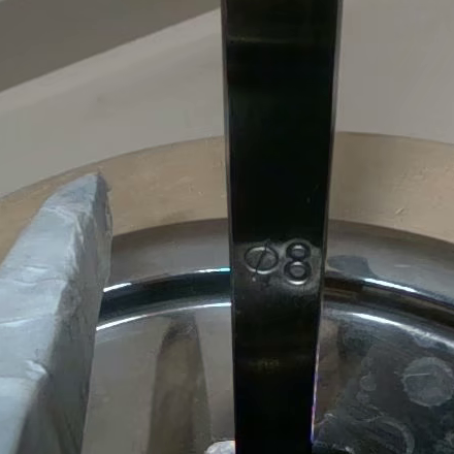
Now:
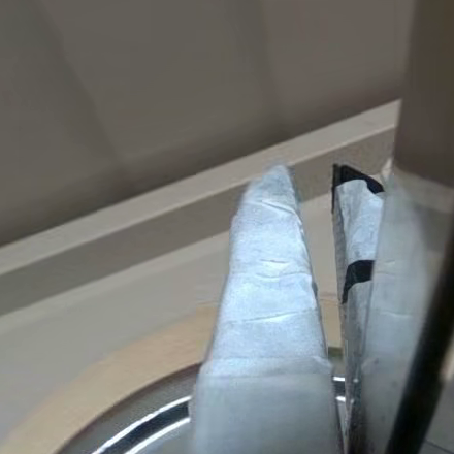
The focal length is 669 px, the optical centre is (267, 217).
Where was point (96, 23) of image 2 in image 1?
out of view
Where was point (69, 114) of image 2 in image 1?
out of view
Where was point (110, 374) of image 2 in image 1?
out of view
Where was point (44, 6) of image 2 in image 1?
out of view
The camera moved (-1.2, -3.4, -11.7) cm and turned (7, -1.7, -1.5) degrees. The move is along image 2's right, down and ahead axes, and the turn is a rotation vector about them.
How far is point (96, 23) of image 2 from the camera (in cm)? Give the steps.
In image 1: out of view, so can't triangulate
Depth by eye ≈ 25.2 cm
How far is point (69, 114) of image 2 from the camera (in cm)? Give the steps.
In image 1: out of view, so can't triangulate
Depth by eye ≈ 27.8 cm
